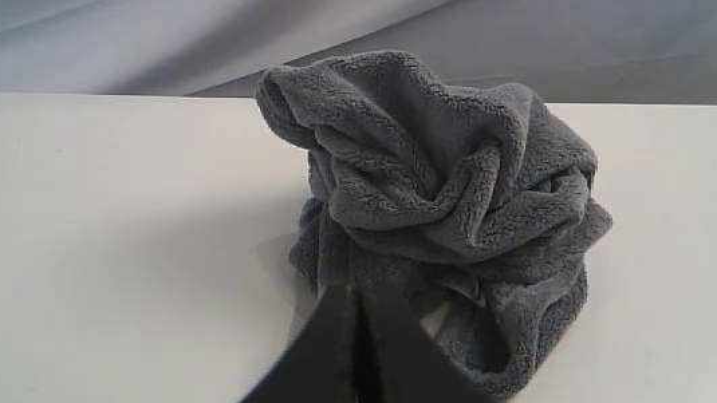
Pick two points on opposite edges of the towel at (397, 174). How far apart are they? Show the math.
Actual span ≈ 25.3 cm
Edges: (258, 90), (586, 288)
Span in the image = sqrt((586 - 258)^2 + (288 - 90)^2) = 383 px
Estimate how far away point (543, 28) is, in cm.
113.4
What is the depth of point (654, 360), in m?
0.378
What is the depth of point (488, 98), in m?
0.383
